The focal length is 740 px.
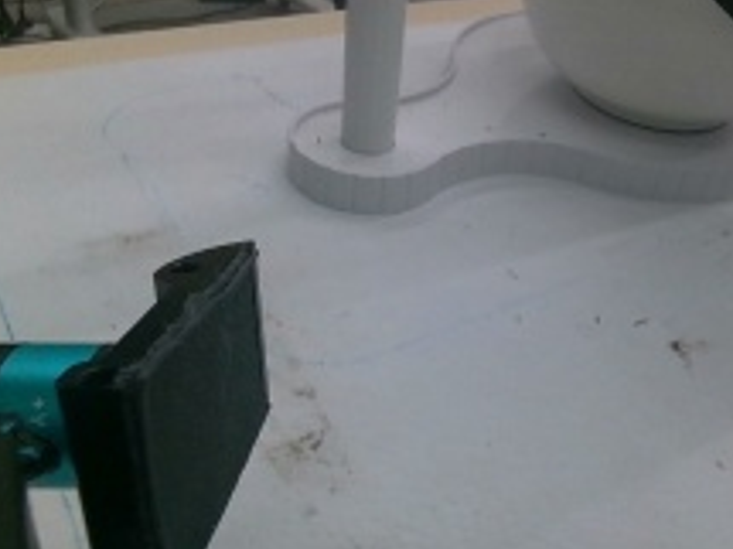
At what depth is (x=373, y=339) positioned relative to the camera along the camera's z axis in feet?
0.72

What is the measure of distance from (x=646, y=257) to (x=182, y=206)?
164 millimetres

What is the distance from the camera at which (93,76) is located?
332mm

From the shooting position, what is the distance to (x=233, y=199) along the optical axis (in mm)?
269

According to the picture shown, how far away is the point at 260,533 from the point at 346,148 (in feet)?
0.49

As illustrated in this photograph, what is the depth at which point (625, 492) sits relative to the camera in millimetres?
181

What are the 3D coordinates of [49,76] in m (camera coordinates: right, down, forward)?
(-0.133, -0.084, 0.331)

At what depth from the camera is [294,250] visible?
0.25 m

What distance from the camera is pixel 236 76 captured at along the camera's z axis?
0.34 m

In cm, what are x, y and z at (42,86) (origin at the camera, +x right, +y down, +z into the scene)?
(-13.3, -7.7, 32.3)

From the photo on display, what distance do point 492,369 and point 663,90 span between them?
14.0 centimetres

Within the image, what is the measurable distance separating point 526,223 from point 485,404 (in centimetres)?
9.0

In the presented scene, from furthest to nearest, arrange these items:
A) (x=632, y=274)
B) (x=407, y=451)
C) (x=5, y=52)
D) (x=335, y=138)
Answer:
(x=5, y=52) > (x=335, y=138) > (x=632, y=274) > (x=407, y=451)

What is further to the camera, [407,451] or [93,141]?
[93,141]

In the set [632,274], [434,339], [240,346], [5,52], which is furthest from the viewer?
[5,52]

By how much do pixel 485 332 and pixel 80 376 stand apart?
0.532 ft

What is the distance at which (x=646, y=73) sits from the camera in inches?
10.63

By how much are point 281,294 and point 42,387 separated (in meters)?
0.15

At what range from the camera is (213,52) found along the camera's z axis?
1.184 feet

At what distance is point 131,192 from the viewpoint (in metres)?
0.27

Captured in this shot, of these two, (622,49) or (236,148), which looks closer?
(622,49)

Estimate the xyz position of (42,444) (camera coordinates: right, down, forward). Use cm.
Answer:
(-3.3, 1.8, 8.1)

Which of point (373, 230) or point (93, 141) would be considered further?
point (93, 141)
